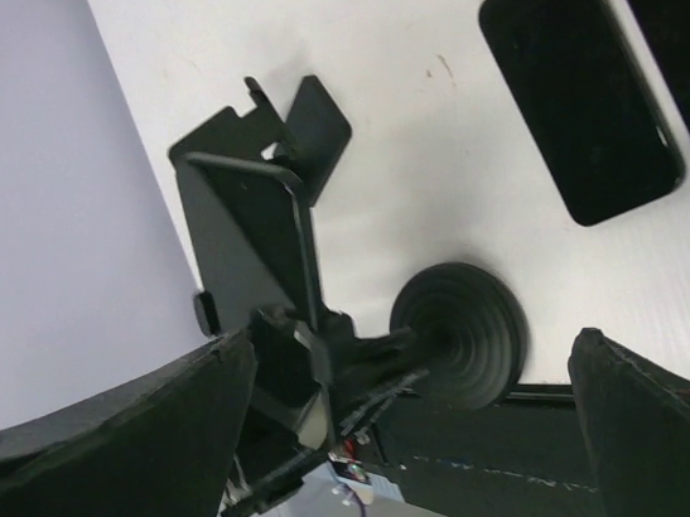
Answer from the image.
**In this picture, how far from the camera is pixel <365, 300>?**
52.2 centimetres, roughly.

**In this picture, how far from the camera is pixel <461, 356>?**
40.8 centimetres, roughly.

**In this picture, how far from the camera is pixel <99, 322>?**
85.4 centimetres, roughly.

**In this picture, how far from the camera is pixel <415, 237>?**
43.6 centimetres, roughly.

